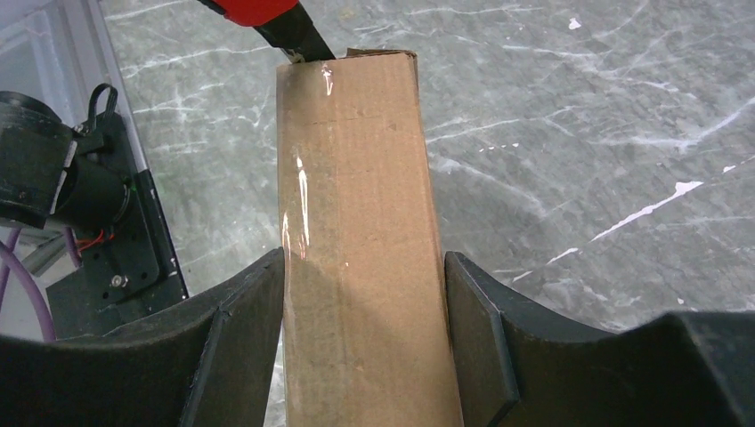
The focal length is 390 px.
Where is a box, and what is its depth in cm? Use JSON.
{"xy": [370, 375], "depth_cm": 13.4}
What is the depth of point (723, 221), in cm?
29.8
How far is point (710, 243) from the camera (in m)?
0.295
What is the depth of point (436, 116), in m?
0.357
